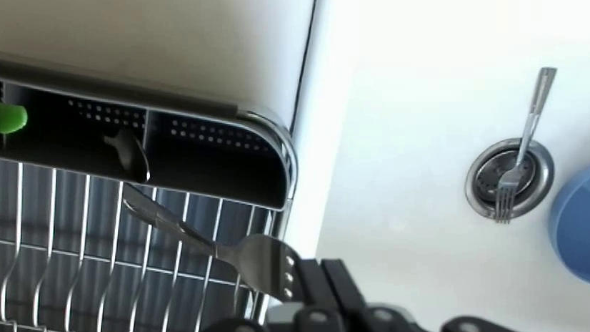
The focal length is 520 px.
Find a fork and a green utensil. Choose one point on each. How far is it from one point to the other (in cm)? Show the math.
Fork: pixel (509, 182), depth ~ 70.4 cm
Green utensil: pixel (4, 117), depth ~ 34.6 cm
Gap in the image plane ~ 52.7 cm
Depth gap = 70.4 - 34.6 = 35.8 cm
Total distance = sqrt(gap in the image plane**2 + depth gap**2) = sqrt(52.7**2 + 35.8**2) = 63.7 cm
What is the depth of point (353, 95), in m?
0.660
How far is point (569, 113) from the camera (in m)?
0.661
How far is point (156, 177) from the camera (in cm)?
36.8
